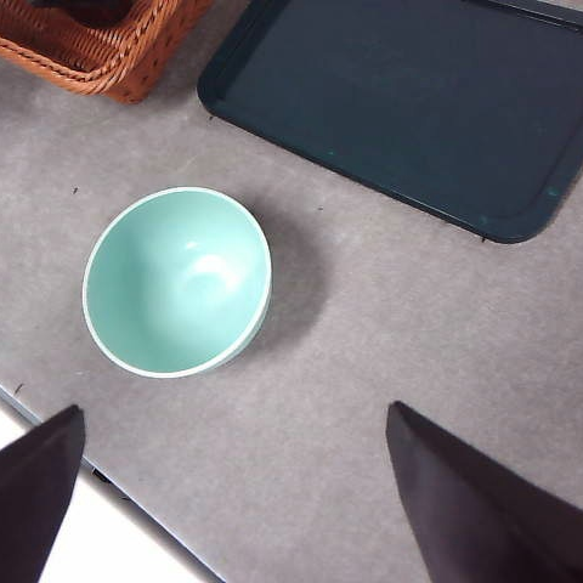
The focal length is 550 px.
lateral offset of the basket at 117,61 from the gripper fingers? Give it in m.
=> Left: 0.082 m.
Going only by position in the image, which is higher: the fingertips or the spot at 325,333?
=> The spot at 325,333.
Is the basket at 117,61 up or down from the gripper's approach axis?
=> Up.
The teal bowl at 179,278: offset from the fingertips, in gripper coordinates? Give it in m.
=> Left: 0.040 m, down: 0.058 m and forward: 0.253 m.
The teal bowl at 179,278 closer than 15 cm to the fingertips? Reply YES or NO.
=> NO.
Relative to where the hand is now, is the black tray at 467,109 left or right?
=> Right.
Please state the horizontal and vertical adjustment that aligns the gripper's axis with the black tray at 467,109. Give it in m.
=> Right: 0.151 m and up: 0.052 m.
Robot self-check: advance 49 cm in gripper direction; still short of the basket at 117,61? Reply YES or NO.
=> NO.
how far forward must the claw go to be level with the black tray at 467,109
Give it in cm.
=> About 27.5 cm.
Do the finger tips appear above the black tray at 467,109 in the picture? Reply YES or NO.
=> NO.
